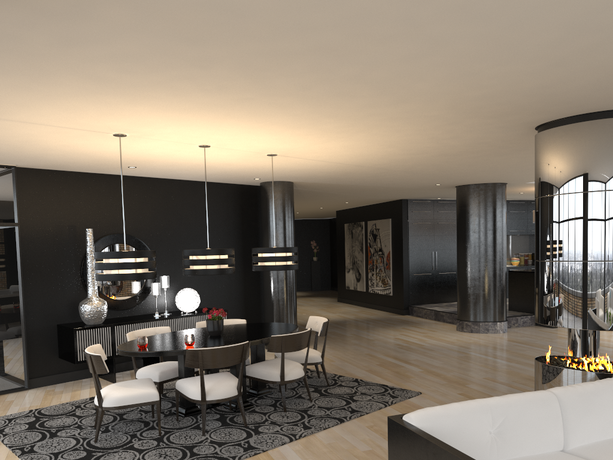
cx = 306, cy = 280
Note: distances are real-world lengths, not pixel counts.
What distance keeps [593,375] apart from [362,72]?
3.26 meters

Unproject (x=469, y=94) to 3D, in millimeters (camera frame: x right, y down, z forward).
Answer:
(1175, -1342, 3819)

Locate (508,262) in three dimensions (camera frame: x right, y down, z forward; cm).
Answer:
(550, -51, 1440)

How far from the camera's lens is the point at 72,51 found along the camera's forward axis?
110 inches

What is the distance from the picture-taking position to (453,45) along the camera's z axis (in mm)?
2852

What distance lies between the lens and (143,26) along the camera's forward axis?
8.22 feet

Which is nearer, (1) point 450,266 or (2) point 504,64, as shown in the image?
(2) point 504,64

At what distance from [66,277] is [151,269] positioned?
117cm

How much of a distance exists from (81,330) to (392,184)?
18.6 ft

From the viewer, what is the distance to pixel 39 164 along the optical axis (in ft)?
20.6

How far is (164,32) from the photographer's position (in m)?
2.59

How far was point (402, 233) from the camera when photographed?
1239 centimetres

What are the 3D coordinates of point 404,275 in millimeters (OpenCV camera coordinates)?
(2321, -114, 12457)

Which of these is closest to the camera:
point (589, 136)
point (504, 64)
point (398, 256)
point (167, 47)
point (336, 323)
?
point (167, 47)

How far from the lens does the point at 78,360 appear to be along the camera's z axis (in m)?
6.40

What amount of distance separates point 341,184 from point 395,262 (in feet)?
13.5

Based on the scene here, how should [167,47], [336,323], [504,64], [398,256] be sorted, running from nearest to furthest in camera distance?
[167,47], [504,64], [336,323], [398,256]

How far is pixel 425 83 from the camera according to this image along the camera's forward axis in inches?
139

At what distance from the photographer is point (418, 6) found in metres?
2.37

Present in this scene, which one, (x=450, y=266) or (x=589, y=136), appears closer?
(x=589, y=136)

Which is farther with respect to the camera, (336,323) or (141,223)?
(336,323)

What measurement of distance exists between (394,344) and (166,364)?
14.3 feet

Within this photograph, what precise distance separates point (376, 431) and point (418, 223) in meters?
8.45
